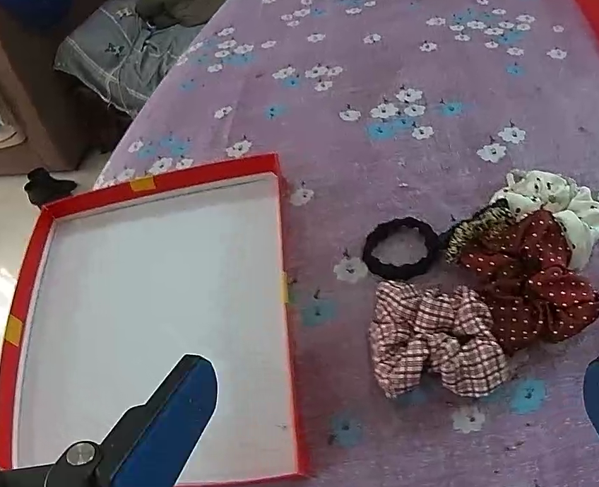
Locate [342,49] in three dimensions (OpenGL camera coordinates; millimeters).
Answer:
(46, 245, -513)

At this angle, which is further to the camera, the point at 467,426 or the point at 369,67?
the point at 369,67

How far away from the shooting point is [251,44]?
0.574 m

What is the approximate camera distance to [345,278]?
1.062 feet

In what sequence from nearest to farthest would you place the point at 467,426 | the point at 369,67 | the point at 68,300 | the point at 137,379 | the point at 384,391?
the point at 467,426, the point at 384,391, the point at 137,379, the point at 68,300, the point at 369,67

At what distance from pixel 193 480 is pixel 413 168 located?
30.7cm

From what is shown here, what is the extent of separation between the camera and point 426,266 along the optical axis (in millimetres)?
305

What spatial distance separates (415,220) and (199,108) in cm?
31.0

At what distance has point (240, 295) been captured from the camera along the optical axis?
0.331 metres

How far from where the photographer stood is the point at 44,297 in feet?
1.213

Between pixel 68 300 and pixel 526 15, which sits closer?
pixel 68 300

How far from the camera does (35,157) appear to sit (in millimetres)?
1819

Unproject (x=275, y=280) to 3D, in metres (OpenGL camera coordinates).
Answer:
(-0.018, -0.028, -0.331)

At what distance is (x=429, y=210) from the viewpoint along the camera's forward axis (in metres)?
0.340

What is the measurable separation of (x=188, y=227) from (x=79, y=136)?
179.5cm

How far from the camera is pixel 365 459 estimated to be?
245 millimetres

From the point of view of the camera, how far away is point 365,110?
431 mm

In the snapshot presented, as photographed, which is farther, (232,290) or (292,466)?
(232,290)

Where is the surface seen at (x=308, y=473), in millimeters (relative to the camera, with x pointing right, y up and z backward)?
(-1, -141, -243)

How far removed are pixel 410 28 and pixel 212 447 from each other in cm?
53.0

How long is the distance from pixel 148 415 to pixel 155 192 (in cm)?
34.5

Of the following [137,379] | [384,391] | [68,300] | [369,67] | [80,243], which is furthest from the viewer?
[369,67]

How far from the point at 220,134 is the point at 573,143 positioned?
36.4 centimetres
